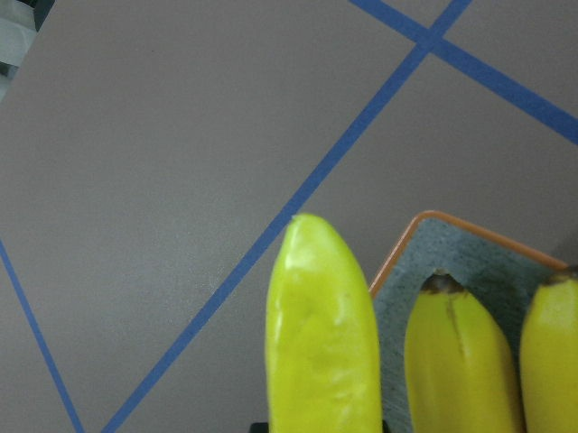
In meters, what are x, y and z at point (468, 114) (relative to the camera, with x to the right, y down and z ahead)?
(0.099, -0.058, 0.232)

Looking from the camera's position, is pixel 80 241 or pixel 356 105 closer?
pixel 356 105

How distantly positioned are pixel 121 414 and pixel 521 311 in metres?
0.312

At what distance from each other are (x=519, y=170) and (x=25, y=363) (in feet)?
1.511

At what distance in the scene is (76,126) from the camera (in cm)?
41.8

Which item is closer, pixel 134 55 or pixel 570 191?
pixel 570 191

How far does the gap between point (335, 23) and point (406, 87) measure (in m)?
0.072

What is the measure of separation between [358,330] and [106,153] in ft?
1.085

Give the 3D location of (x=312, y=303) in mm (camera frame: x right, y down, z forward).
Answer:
(8, 29, 142)

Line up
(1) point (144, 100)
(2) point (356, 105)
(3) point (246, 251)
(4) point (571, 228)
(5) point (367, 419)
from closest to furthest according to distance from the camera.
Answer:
1. (5) point (367, 419)
2. (4) point (571, 228)
3. (2) point (356, 105)
4. (3) point (246, 251)
5. (1) point (144, 100)

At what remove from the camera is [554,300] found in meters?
0.132

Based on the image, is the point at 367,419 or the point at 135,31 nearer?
the point at 367,419

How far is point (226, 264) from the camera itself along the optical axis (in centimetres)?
30.4

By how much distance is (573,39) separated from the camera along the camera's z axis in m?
0.210

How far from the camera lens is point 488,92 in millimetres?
228

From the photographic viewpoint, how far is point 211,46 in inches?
13.28

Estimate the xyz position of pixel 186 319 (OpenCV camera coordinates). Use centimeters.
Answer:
(-7.7, 7.7, 31.7)

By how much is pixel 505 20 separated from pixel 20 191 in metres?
0.477

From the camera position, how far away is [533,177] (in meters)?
0.212

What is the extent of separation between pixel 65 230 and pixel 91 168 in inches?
2.65

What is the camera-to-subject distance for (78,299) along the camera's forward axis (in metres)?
0.384

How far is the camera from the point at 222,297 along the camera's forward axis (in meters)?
0.302

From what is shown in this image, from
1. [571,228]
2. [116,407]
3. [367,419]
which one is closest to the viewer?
[367,419]
